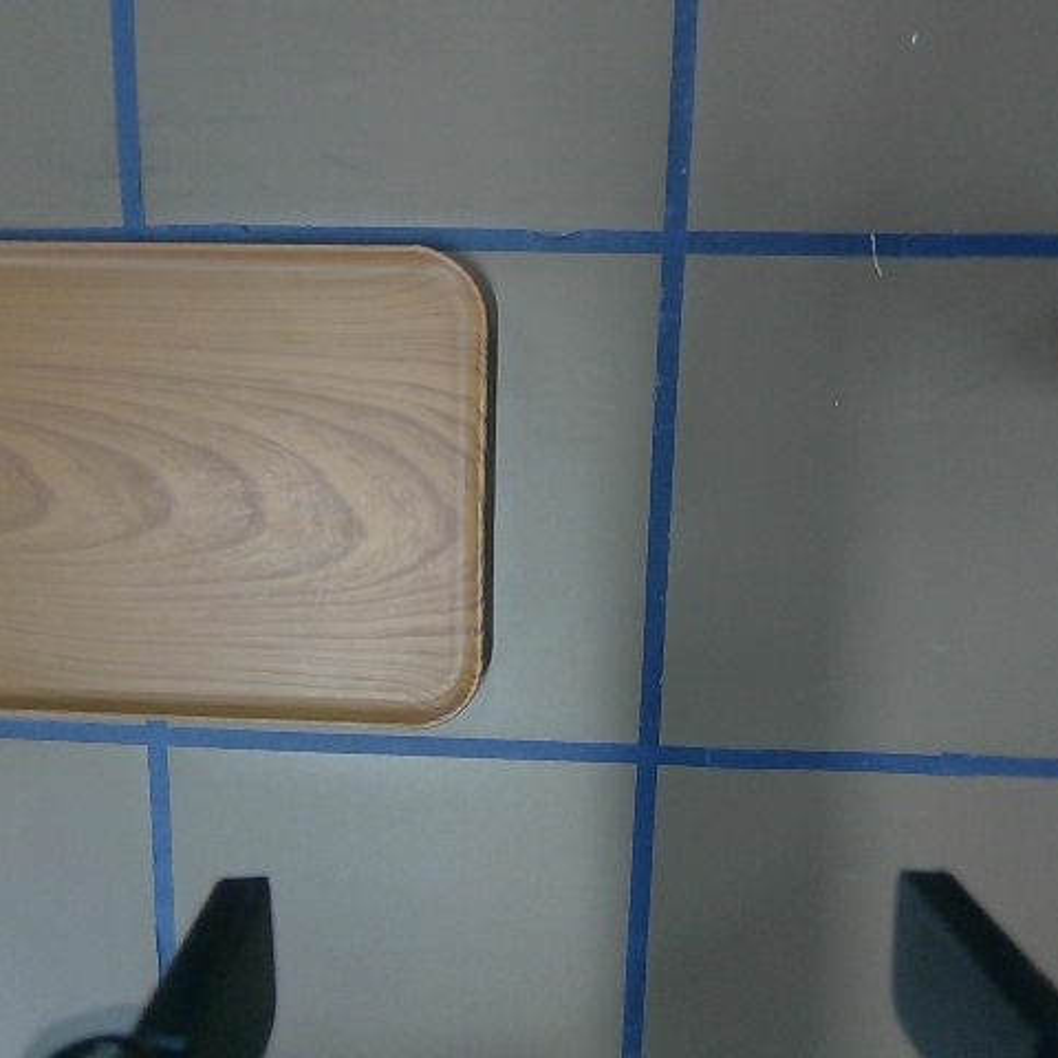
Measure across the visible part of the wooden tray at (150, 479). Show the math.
Real size ≈ 22.4 cm
Edge pixels: (150, 712), (155, 245)
Apparent size = √((155 − 150)² + (712 − 245)²) = 467 px
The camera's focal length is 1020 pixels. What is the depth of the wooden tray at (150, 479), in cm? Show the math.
Depth = focal length × real size / apparent size = 1020 × 22.4 / 467 = 48.9 cm
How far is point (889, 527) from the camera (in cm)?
46.7
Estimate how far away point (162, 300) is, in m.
0.465
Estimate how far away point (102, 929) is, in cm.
52.9
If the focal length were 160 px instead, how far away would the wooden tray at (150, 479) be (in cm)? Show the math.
Depth = focal length × real size / apparent size = 160 × 22.4 / 467 = 7.7 cm
